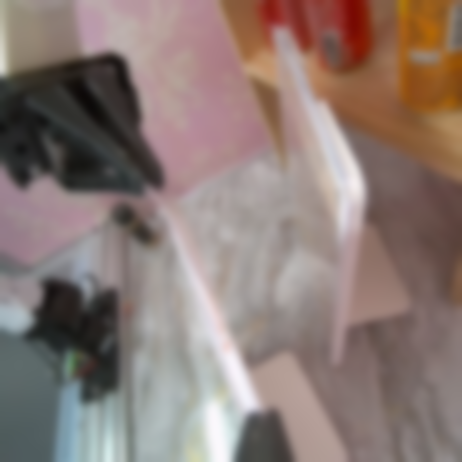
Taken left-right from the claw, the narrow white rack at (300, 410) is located 51 millimetres right.
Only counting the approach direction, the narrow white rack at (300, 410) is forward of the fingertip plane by 211 millimetres.
